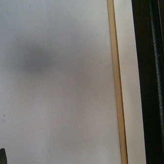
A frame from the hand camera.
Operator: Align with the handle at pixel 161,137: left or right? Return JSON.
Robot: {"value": "right"}
